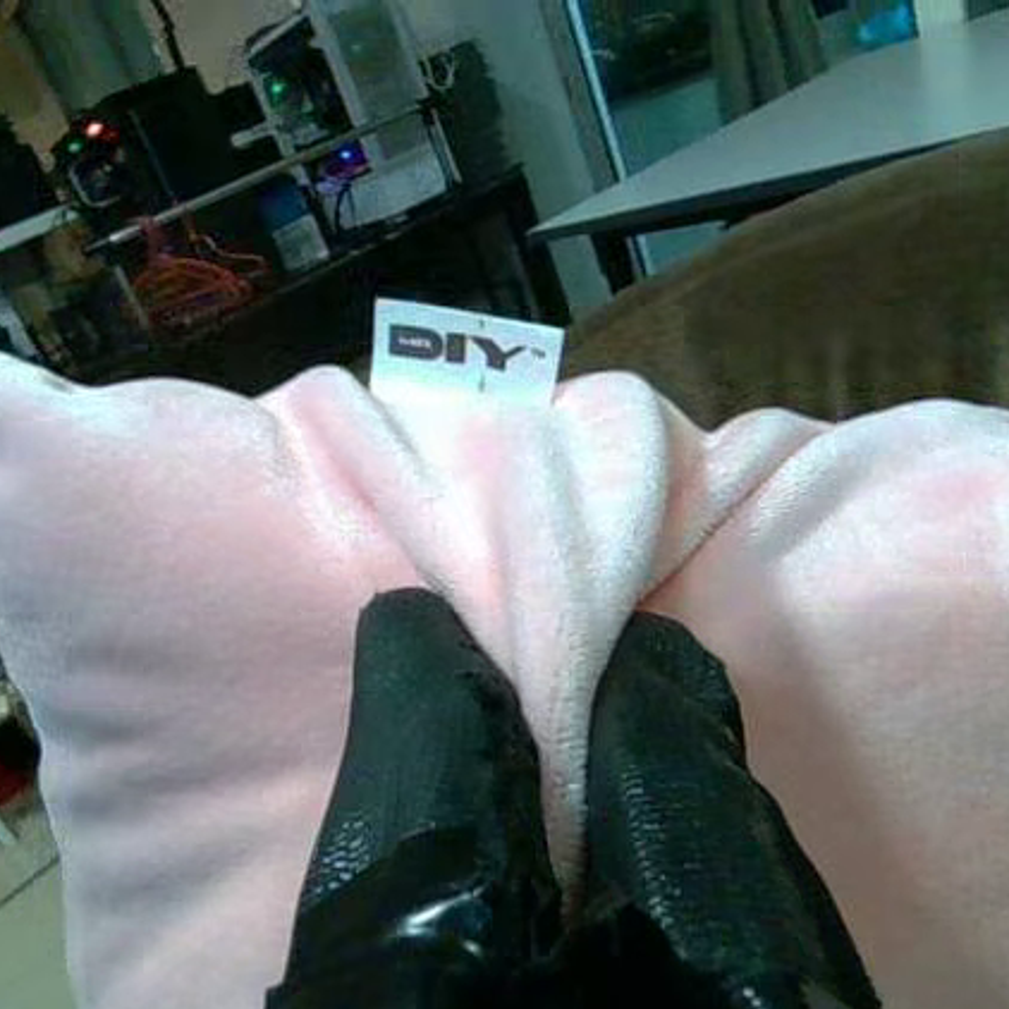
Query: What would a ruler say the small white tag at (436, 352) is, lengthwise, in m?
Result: 0.024 meters.
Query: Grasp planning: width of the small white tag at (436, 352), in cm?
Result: 1.1 centimeters.
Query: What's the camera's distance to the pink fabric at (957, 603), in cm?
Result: 10.4 centimeters.
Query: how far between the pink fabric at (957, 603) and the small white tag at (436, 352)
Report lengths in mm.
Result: 69 millimeters.
